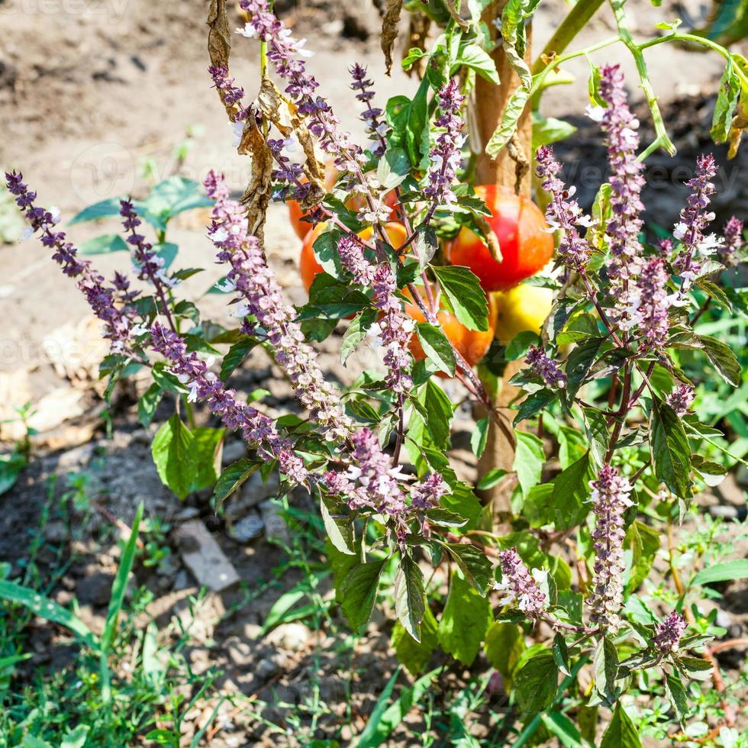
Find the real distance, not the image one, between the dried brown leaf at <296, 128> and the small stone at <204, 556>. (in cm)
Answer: 40.8
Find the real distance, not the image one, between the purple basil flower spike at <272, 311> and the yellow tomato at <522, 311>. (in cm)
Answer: 24.1
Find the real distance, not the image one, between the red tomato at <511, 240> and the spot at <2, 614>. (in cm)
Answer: 47.4
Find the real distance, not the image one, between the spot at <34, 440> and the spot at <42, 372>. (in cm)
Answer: 8.4
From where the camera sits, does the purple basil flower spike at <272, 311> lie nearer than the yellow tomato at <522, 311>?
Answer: yes
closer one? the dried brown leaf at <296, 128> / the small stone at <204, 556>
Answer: dried brown leaf
